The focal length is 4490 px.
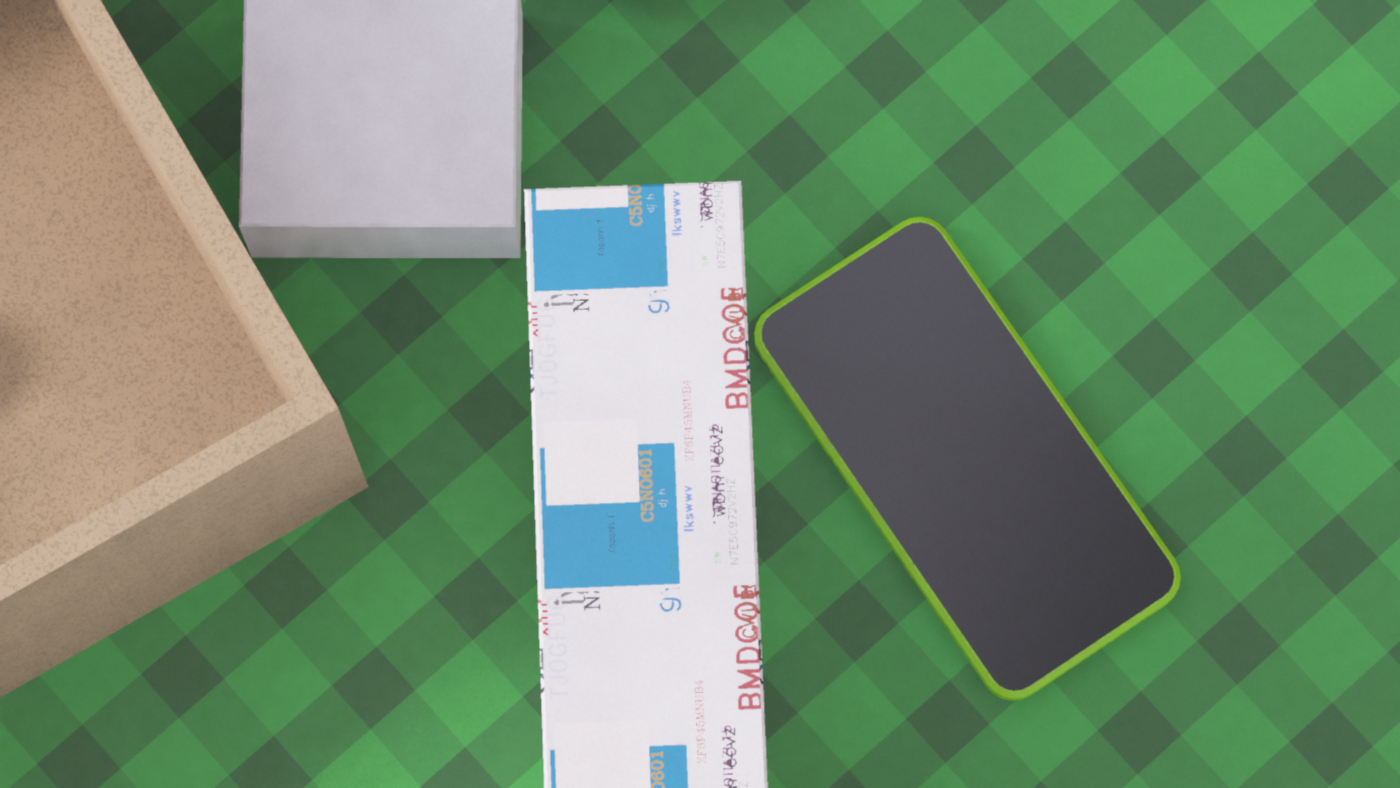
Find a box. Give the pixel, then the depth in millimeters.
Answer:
(381, 128), 1343 millimeters

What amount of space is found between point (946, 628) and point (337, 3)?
263 millimetres

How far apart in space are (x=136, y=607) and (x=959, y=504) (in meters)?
0.249

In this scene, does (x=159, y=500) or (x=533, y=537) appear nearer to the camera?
(x=159, y=500)

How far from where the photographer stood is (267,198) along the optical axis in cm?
133.9

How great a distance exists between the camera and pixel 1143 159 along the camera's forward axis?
4.543ft

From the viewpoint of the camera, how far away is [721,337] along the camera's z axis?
117.0cm

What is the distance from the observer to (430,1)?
1.351 m

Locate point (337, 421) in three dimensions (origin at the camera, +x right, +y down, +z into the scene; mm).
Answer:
(-102, 8, 1260)

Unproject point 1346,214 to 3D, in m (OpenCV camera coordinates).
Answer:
(0.199, -0.055, 1.381)

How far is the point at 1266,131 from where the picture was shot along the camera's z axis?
138.7cm

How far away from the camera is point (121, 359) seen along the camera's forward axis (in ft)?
4.488

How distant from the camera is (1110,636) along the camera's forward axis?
1347 mm

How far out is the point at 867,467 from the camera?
1.357 metres

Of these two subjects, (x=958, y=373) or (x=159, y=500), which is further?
(x=958, y=373)

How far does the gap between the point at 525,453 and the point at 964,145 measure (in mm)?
166

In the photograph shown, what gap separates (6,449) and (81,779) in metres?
0.103
